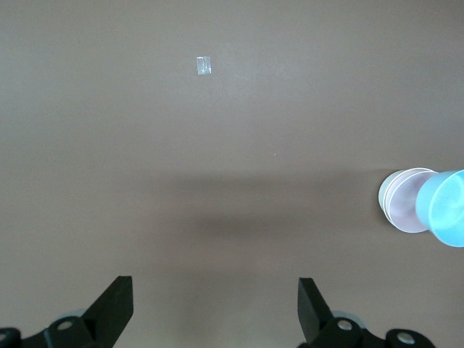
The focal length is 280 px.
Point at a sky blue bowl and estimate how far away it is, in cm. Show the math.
Pixel: (431, 209)
Edges: (440, 173), (440, 239)
Apparent span = 239 − 173 = 66 px
Actual span ≈ 9.4 cm
Distance from the camera = focal length × actual span ÷ apparent span = 280 × 9.4 ÷ 66 = 39.9 cm
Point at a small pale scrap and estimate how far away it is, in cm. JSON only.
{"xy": [204, 61], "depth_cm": 50.7}
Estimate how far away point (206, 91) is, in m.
0.518
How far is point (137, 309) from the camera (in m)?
0.622
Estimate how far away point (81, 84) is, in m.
0.521
